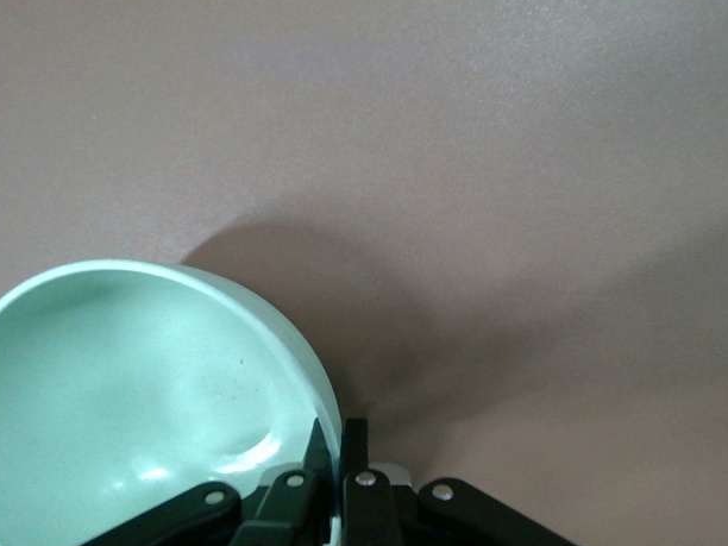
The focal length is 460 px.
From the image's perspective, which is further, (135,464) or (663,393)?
(135,464)

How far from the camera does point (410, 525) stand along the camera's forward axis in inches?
4.19

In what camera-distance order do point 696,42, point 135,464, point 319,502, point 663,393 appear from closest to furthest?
point 319,502
point 696,42
point 663,393
point 135,464

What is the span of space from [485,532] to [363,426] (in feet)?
0.206

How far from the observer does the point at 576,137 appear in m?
0.157

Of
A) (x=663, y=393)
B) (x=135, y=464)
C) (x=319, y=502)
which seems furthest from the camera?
(x=135, y=464)

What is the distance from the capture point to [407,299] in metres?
0.179

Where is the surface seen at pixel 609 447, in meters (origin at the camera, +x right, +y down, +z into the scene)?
(0.095, 0.067, 0.174)

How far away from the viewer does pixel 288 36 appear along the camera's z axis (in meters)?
0.169

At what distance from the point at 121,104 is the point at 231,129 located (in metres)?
0.048

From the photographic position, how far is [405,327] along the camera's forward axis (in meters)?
0.181

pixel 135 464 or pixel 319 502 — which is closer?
pixel 319 502

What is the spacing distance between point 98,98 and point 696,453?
272 millimetres

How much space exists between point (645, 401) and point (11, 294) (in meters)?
0.216

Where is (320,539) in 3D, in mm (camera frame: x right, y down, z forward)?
(-12, 72, 124)

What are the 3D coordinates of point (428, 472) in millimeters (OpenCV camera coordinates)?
(27, 83, 190)

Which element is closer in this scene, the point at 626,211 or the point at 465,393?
the point at 626,211

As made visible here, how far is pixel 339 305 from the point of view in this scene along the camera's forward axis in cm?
18.5

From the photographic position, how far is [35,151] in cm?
19.8

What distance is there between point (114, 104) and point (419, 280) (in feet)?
0.466

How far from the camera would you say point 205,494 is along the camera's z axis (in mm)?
109

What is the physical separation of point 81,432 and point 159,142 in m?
0.118

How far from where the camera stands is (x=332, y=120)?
0.172 metres
